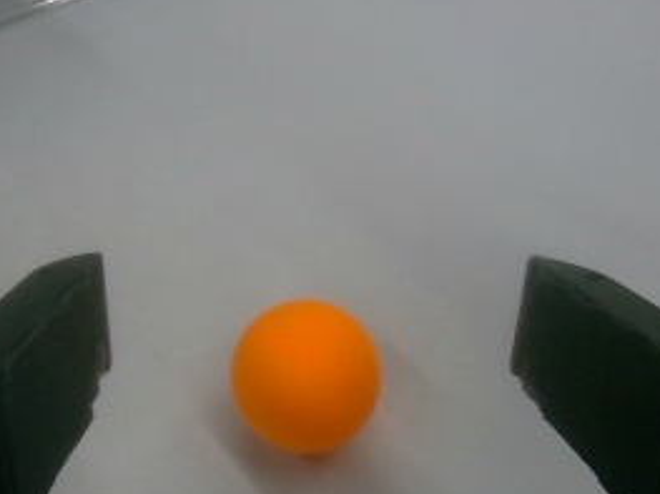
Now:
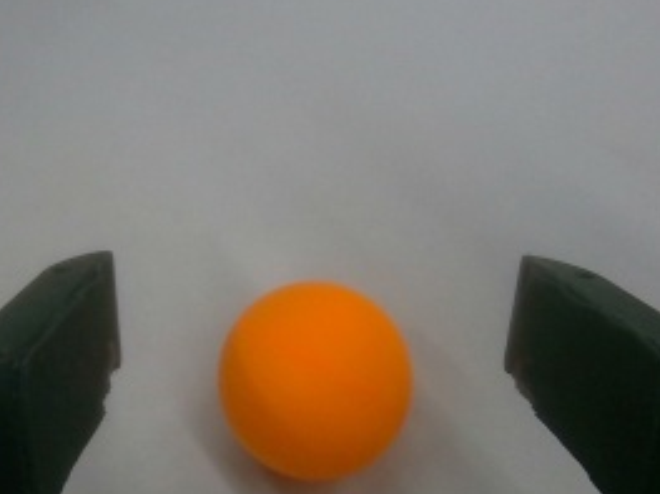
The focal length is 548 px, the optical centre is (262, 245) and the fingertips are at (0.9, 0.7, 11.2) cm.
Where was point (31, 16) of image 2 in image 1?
[63, 95]
